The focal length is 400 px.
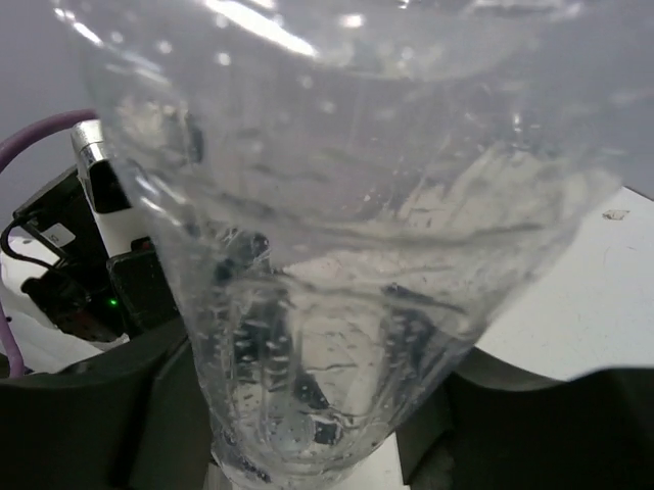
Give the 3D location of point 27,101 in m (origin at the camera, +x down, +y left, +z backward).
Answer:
(-0.221, 0.443, -0.584)

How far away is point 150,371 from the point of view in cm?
7.6

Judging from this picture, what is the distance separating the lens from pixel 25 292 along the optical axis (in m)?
0.314

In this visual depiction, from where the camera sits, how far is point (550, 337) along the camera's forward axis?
1.604 feet

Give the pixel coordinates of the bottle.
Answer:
[337, 235]

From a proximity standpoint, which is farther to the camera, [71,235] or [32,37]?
[32,37]

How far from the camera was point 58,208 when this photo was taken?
244mm

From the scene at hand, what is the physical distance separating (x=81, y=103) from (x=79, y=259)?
444mm

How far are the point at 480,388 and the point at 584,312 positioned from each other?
0.531 m

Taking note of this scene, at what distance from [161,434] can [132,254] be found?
126mm

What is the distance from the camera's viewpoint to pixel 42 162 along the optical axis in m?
0.614

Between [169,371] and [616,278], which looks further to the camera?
[616,278]

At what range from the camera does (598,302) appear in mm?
494

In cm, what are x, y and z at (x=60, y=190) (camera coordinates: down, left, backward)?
(-3.7, 16.2, -24.0)

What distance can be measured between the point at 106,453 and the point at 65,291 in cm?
28.6

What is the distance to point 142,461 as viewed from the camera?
2.87 inches

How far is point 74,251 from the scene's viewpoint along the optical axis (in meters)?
0.267

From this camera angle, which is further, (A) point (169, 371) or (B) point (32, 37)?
(B) point (32, 37)
